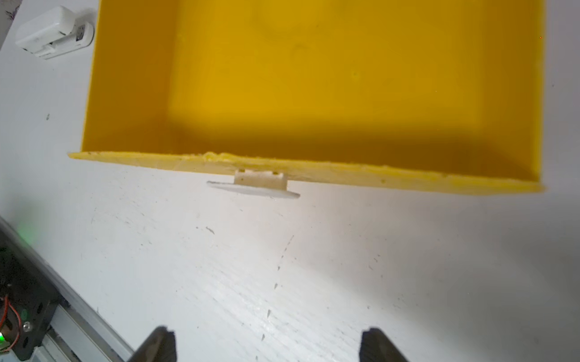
Operator: Please verify whether the lens is less than 14 centimetres from the surface at [74, 250].
(1) Yes (2) No
Robot: 2
Operator: Compute the depth of the surface at [204, 206] in camera coordinates.
(1) 15.0 centimetres (2) 42.8 centimetres (3) 25.3 centimetres
Robot: 3
Operator: what is distance of the surface at [550, 305] to the camera
(1) 26.0 centimetres (2) 11.8 centimetres (3) 17.5 centimetres
Robot: 3
Operator: What distance separates the surface at [276, 42] from the camera?
(1) 9.5 centimetres (2) 16.6 centimetres (3) 5.5 centimetres (4) 3.1 centimetres
Robot: 2
Operator: How far back from the lens is the surface at [426, 110]?
(1) 14.4 centimetres (2) 9.6 centimetres
Robot: 1
Operator: Q: distance between the surface at [74, 250] and the surface at [426, 110]?
(1) 20.5 centimetres (2) 33.8 centimetres
Robot: 2
Operator: If I drew a straight line from the surface at [204, 206] to the surface at [550, 305], how long would it be?
(1) 10.7 centimetres (2) 48.6 centimetres (3) 5.0 centimetres (4) 22.8 centimetres
Robot: 4
Operator: Along the viewing direction, how far away is the surface at [551, 220]?
(1) 18.2 centimetres (2) 39.0 centimetres
Robot: 1
